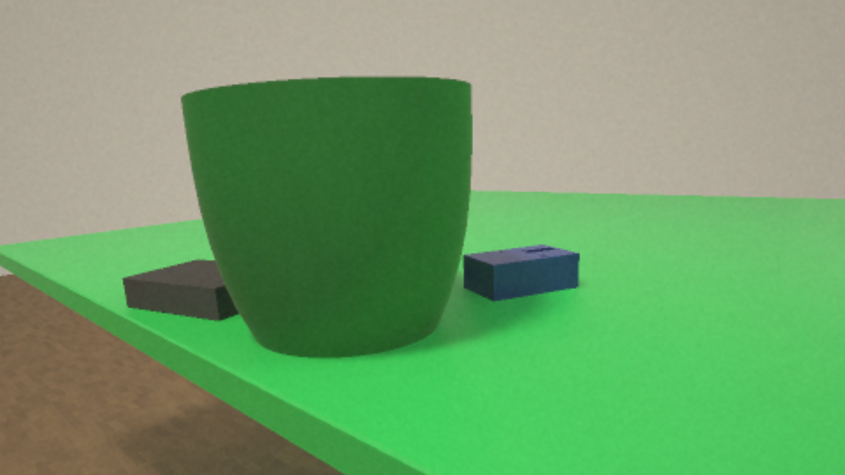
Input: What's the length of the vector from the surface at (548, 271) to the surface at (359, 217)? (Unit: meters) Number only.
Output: 0.245
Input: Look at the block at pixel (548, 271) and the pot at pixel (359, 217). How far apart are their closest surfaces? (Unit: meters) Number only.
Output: 0.046
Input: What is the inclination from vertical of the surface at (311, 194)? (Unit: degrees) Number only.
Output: 4
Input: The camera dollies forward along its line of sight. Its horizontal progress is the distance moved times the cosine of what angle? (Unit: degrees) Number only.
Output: 9
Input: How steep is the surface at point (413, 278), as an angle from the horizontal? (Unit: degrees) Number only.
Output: 76
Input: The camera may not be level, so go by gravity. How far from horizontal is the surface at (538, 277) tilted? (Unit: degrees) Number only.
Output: 90
